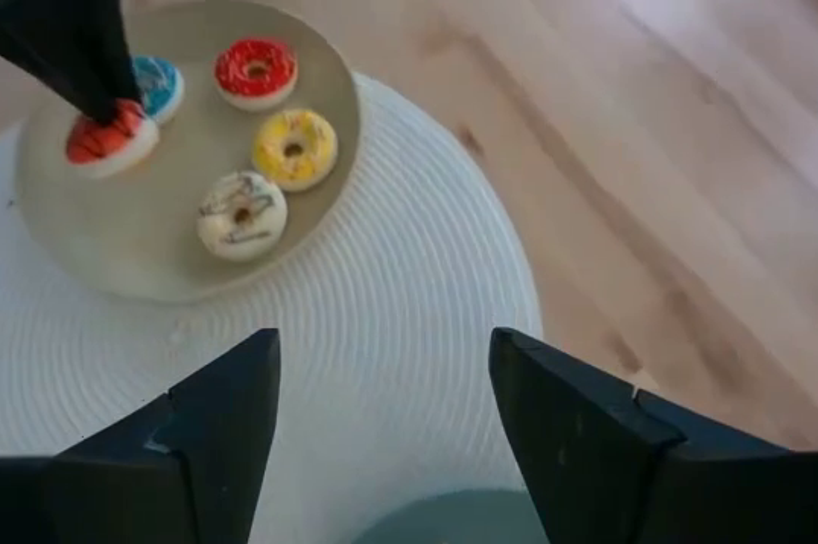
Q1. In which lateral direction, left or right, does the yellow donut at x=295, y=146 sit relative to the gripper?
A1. Horizontally, the yellow donut at x=295, y=146 is offset from the gripper to the left.

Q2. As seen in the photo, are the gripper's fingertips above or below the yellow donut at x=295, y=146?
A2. In the photo, the gripper's fingertips are below the yellow donut at x=295, y=146.

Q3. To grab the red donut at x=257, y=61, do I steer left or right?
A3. Compared with the jaws, the red donut at x=257, y=61 is off to the left.

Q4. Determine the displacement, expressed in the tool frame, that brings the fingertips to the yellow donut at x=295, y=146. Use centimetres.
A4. Measured from the fingertips in gripper coordinates, the yellow donut at x=295, y=146 lies 4.2 centimetres left, 2.4 centimetres up and 19.7 centimetres forward.

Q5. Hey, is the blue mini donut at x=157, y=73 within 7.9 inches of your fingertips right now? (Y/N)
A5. N

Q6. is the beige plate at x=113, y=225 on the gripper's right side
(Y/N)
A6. N

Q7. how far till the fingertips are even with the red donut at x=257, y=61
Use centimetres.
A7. To be level with the red donut at x=257, y=61, the gripper must still advance 22.7 centimetres.

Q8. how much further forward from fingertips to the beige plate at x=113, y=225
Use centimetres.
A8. The approach-axis offset between the TCP and the beige plate at x=113, y=225 is 17.9 centimetres.

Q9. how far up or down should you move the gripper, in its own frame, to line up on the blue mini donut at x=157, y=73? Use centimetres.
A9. For the arm to point straight at the blue mini donut at x=157, y=73, its up/down shift in gripper coordinates is 6.5 centimetres up.

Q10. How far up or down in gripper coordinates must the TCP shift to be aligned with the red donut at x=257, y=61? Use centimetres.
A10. For the arm to point straight at the red donut at x=257, y=61, its up/down shift in the gripper's frame is 7.1 centimetres up.

